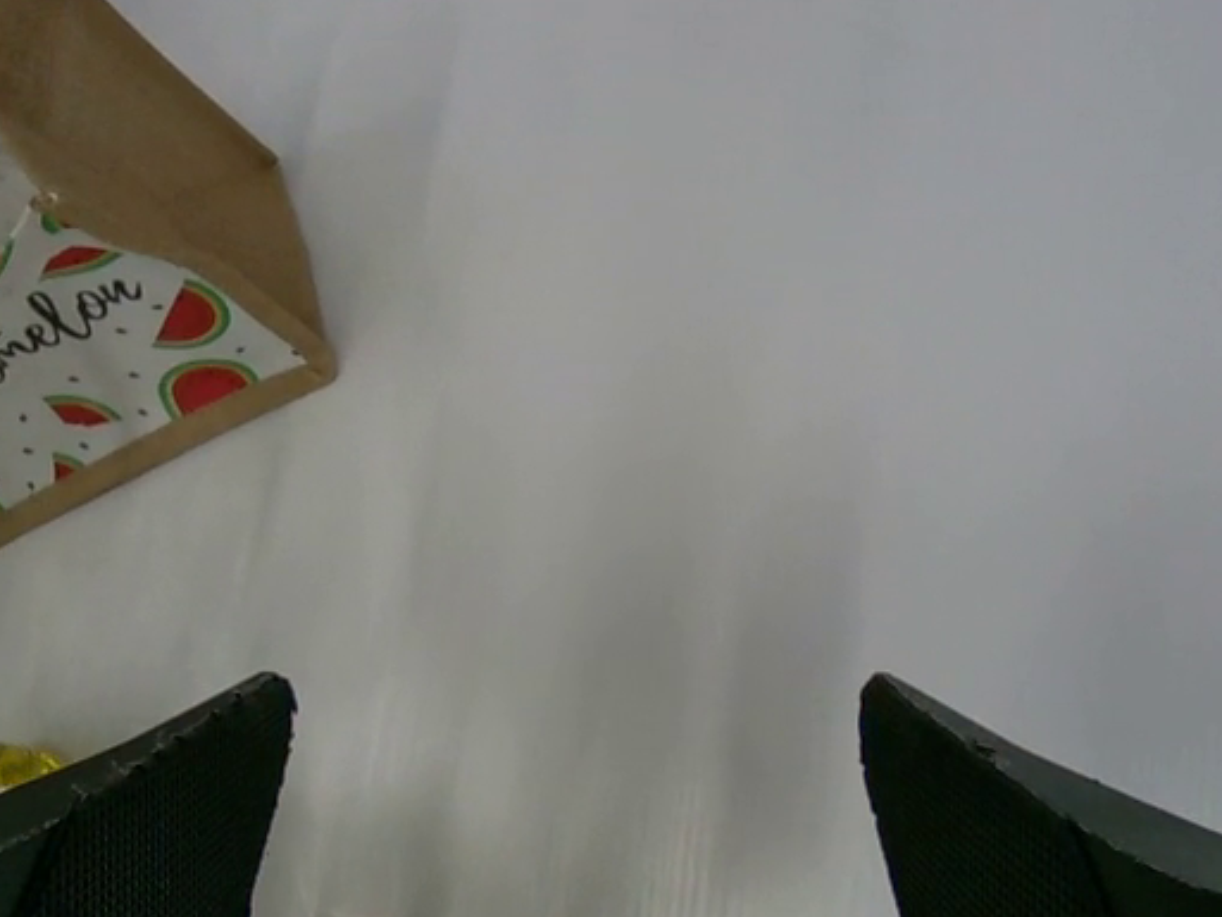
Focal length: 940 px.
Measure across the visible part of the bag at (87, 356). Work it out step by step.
Physical size ≈ 23.4 cm
Edges: (11, 539), (199, 91)
Size in the image = √((199 - 11)² + (539 - 91)²) = 486 px
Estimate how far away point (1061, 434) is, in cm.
32.5
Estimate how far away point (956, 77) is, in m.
0.370
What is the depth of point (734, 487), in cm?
35.7
